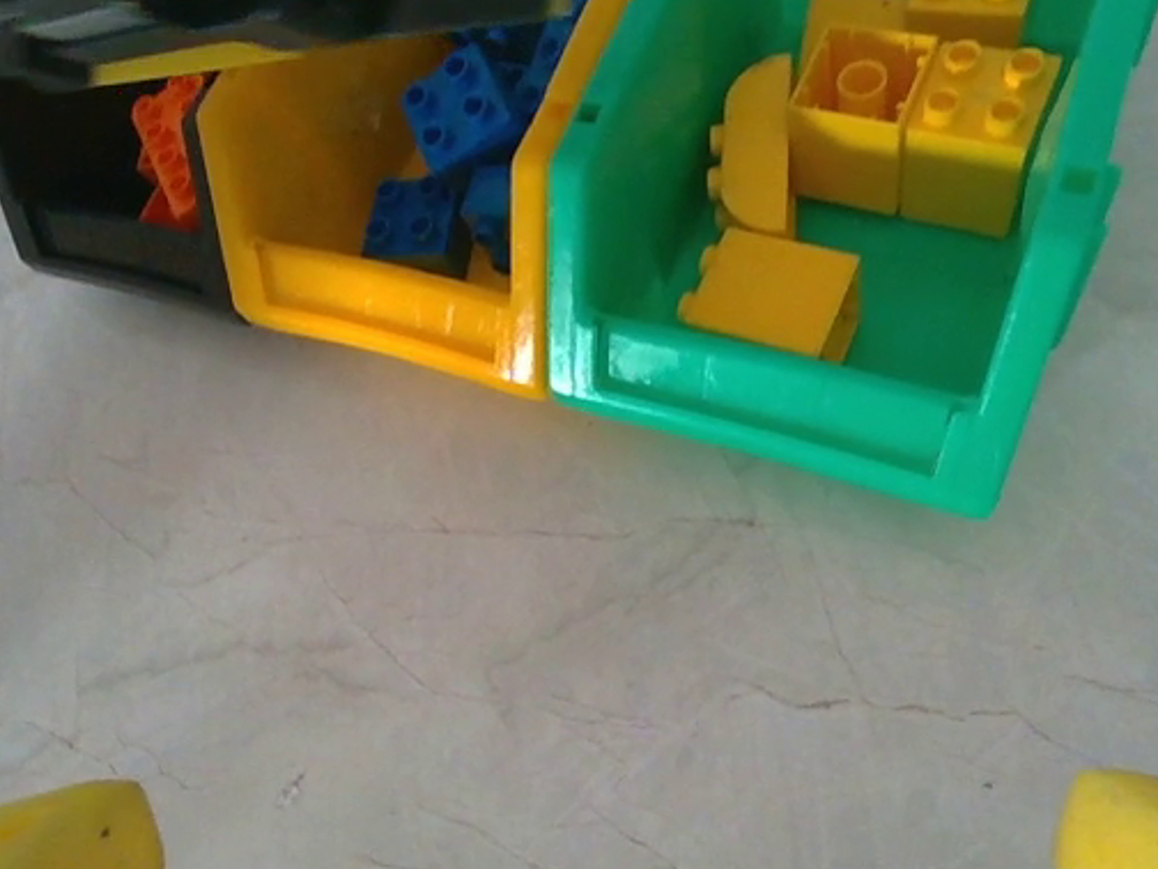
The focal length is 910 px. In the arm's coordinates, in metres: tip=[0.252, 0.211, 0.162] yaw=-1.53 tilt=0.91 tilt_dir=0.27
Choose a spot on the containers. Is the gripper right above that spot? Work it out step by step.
Containers: pixel (396, 309)
Spot straight below the gripper: (769, 858)
Error right in the image ≈ -0.093 m
Error up in the image ≈ 0.153 m
Image right, in the arm's axes = (cos(yaw), sin(yaw)) = (cos(-1.53), sin(-1.53)) = (0.041, -0.999)
Image up, in the arm's axes = (-sin(yaw), cos(yaw)) = (0.999, 0.041)
Move = error right * image right + error up * image up = -0.093 * (0.041, -0.999) + 0.153 * (0.999, 0.041) = (0.149, 0.099) m
Target = tip + move = (0.252, 0.211) + (0.149, 0.099) = (0.401, 0.310) m
Distance to move = sqrt(0.149^2 + 0.099^2) = 0.179 m
Lined up (within 0.02 m)? 0.179 >= 0.02, so no
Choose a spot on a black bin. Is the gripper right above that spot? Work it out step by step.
Black bin: pixel (74, 231)
Spot straight below the gripper: (769, 858)
Error right in the image ≈ -0.223 m
Error up in the image ≈ 0.207 m
Image right, in the arm's axes = (cos(yaw), sin(yaw)) = (cos(-1.53), sin(-1.53)) = (0.041, -0.999)
Image up, in the arm's axes = (-sin(yaw), cos(yaw)) = (0.999, 0.041)
Move = error right * image right + error up * image up = -0.223 * (0.041, -0.999) + 0.207 * (0.999, 0.041) = (0.198, 0.231) m
Target = tip + move = (0.252, 0.211) + (0.198, 0.231) = (0.450, 0.442) m
Distance to move = sqrt(0.198^2 + 0.231^2) = 0.304 m
Lined up (within 0.02 m)? 0.304 >= 0.02, so no
